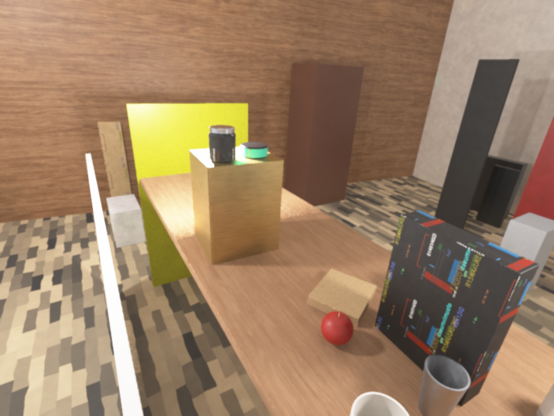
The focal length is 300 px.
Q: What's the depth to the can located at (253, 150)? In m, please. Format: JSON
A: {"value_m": 0.898}
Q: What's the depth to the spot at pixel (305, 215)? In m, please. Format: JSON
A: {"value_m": 1.304}
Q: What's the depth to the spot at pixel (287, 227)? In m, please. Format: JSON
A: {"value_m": 1.196}
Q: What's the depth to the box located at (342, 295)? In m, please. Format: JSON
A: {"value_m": 0.797}
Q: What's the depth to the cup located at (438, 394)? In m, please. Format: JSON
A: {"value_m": 0.502}
